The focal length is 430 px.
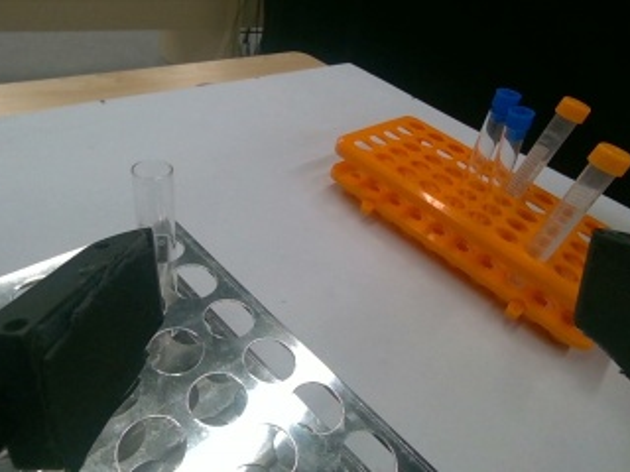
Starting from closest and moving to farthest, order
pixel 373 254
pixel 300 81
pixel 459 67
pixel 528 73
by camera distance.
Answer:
pixel 373 254, pixel 300 81, pixel 528 73, pixel 459 67

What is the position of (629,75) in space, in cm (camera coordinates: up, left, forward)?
(34.8, -68.1, 90.5)

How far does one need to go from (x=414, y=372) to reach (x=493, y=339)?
2.87 inches

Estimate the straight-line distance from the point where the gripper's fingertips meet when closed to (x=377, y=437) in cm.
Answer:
7.0

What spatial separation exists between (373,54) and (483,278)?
3.996 feet

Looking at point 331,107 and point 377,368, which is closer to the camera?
point 377,368

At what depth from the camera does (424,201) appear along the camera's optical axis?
31.7cm

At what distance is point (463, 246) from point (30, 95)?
0.43 metres

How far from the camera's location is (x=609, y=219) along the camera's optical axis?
0.46m

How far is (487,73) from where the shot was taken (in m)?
1.12

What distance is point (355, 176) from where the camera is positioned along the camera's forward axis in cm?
37.3

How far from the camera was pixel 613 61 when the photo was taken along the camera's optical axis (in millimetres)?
916

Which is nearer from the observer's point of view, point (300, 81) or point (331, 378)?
point (331, 378)

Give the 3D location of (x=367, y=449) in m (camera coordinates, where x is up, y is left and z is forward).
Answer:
(-0.070, -0.017, 0.140)

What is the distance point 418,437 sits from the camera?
0.22 metres

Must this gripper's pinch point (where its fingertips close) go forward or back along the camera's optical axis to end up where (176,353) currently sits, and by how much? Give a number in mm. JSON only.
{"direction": "forward", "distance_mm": 35}

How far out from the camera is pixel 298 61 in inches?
26.59

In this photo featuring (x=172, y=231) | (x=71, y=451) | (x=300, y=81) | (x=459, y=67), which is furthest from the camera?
(x=459, y=67)

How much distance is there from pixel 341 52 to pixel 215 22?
24.43 inches

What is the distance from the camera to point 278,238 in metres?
0.32

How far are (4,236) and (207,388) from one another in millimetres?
200

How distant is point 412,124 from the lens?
1.377ft

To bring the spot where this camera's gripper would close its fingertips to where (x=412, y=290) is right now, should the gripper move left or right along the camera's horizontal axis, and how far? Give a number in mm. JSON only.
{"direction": "right", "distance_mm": 58}

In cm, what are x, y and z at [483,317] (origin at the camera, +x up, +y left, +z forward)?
(-5.8, -12.0, 30.2)

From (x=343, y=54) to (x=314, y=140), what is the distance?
44.14 inches

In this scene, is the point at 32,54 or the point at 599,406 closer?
the point at 599,406

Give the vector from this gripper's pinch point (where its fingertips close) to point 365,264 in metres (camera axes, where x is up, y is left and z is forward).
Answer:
(-0.015, -0.025, 0.205)
